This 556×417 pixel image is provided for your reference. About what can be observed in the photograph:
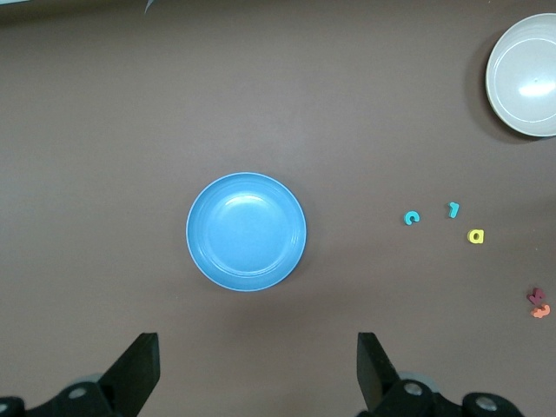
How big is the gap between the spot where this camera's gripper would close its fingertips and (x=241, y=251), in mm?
416

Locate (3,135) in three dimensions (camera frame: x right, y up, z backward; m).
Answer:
(-0.469, 0.130, -0.564)

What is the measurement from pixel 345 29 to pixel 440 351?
585 millimetres

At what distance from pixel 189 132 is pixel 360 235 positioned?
1.123ft

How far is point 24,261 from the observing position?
0.577 metres

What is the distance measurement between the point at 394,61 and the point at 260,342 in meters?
0.539

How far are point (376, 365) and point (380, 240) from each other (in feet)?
1.595

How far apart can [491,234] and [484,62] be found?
0.297 m

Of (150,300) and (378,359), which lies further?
(150,300)

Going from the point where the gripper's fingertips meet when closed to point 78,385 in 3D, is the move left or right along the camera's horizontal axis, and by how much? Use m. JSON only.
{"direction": "left", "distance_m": 0.053}

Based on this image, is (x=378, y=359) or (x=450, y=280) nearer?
(x=378, y=359)

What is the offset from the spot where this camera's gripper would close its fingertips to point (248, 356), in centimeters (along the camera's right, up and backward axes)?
(-4.6, -19.3, -42.9)

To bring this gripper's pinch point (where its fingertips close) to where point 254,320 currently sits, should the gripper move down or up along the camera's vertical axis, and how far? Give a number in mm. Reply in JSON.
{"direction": "down", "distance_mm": 127}

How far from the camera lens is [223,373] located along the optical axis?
594mm

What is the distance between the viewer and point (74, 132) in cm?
56.5

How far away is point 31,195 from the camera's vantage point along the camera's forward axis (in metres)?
0.570

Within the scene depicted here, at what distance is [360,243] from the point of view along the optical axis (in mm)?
585

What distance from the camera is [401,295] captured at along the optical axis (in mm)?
592

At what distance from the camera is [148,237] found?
0.578 m

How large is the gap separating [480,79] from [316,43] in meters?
0.289

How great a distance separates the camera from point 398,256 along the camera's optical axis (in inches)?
23.14

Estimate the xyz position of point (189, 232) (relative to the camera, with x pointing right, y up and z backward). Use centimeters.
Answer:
(-15.1, -3.3, -55.9)

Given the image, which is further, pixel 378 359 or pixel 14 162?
pixel 14 162

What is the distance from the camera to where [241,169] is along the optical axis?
57.5 centimetres

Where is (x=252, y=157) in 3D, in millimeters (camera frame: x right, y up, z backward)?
(-48, 93, -574)
